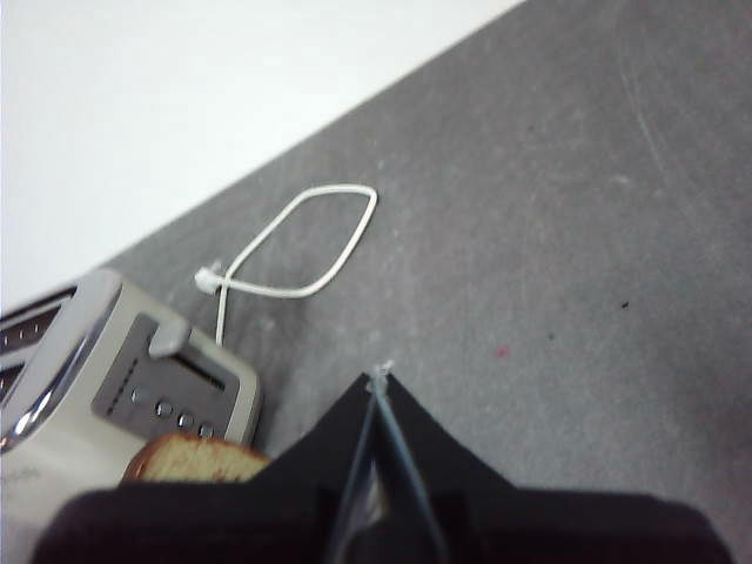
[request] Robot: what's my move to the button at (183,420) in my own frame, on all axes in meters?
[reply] 0.147 to the left, 0.165 down, 0.212 forward
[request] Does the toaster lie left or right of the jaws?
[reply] left
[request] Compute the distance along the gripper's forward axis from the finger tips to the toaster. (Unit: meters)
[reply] 0.190
